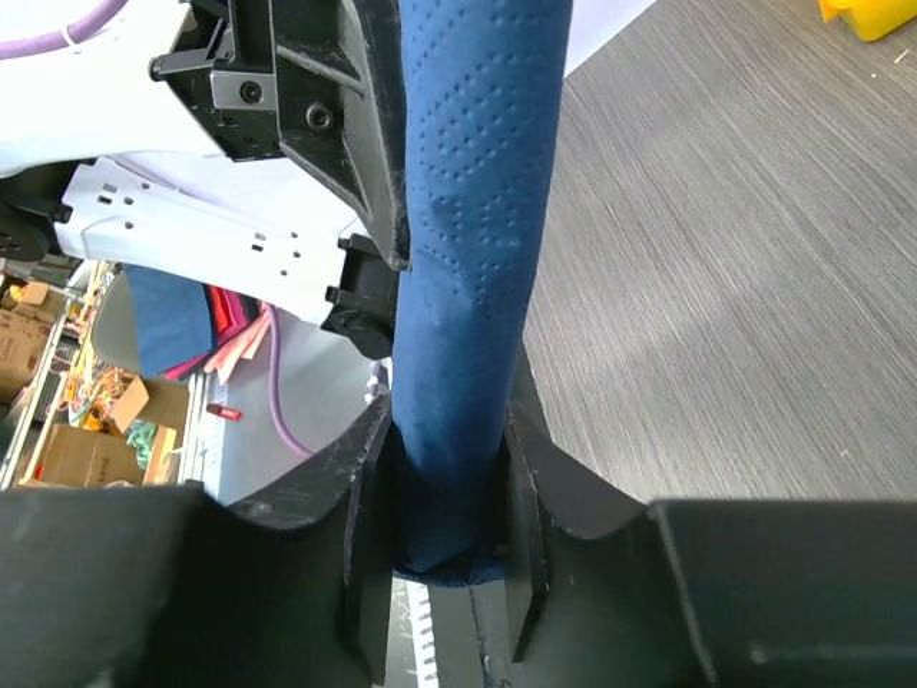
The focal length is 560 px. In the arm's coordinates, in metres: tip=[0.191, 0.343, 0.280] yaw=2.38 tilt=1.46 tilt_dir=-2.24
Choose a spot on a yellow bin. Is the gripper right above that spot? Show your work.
Yellow bin: pixel (870, 22)
Where the gripper would land: (741, 560)
Offset right in the picture: about 0.171 m
Offset up in the picture: about 0.319 m
Picture right, in the arm's axes = (cos(yaw), sin(yaw)) = (cos(2.38), sin(2.38)) = (-0.724, 0.690)
Picture up, in the arm's axes = (-sin(yaw), cos(yaw)) = (-0.690, -0.724)
Move = offset right * picture right + offset up * picture up = 0.171 * (-0.724, 0.690) + 0.319 * (-0.690, -0.724) = (-0.344, -0.113) m
Goal = tip + move = (0.191, 0.343) + (-0.344, -0.113) = (-0.153, 0.230) m
Length of the move = sqrt((-0.344)^2 + (-0.113)^2) = 0.362 m
Lined up (within 0.02 m)? 0.362 >= 0.02, so no
